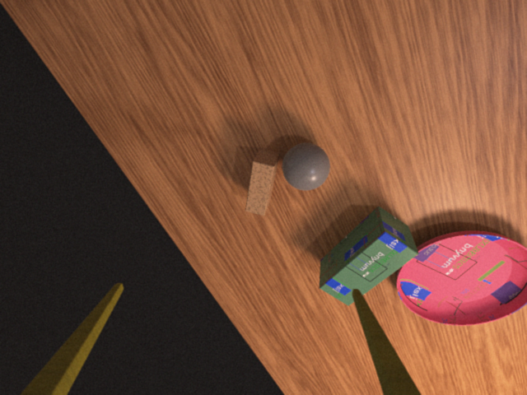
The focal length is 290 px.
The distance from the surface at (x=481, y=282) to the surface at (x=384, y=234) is 6.5 inches.
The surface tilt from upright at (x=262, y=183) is 90 degrees.
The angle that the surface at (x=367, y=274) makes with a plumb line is 90 degrees.
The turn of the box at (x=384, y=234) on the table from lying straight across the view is 59 degrees.
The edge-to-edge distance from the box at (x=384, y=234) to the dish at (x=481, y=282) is 0.7 inches.
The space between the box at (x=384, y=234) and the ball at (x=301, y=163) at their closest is 2.8 inches.
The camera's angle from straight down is 32 degrees.
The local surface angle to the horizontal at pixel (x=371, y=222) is 90 degrees.
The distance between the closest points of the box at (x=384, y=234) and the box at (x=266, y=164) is 4.0 inches.
